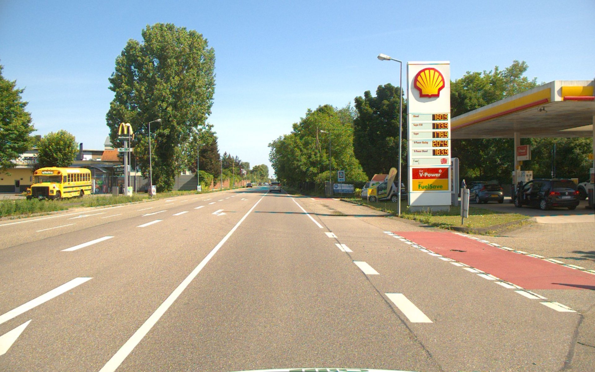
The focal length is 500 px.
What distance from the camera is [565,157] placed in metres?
48.8

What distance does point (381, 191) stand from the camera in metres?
36.2

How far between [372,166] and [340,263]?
45.9 metres

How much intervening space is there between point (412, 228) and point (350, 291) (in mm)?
10536

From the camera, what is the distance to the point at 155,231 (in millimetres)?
15152

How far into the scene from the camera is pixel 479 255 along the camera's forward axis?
11.0 m

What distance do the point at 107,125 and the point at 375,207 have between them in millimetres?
59826

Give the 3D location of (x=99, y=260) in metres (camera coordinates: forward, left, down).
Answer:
(9.50, 3.85, 1.40)

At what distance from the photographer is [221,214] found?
23.6 metres

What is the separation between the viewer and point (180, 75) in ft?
261

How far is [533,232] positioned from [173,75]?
224 ft

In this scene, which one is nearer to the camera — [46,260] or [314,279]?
[314,279]

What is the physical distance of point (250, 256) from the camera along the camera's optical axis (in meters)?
10.2

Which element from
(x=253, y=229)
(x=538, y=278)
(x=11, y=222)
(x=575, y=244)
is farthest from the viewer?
(x=11, y=222)

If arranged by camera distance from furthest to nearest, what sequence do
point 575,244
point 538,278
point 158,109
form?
point 158,109, point 575,244, point 538,278

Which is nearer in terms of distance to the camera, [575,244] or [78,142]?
[575,244]

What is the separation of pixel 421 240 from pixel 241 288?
25.6ft

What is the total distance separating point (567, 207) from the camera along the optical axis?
2687cm

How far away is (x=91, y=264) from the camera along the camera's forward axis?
897cm

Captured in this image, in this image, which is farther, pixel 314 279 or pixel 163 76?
pixel 163 76

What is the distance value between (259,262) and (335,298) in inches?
125

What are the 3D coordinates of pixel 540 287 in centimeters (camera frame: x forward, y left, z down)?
(749, -356, 149)

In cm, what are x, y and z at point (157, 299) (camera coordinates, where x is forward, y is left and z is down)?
(638, 184, 142)
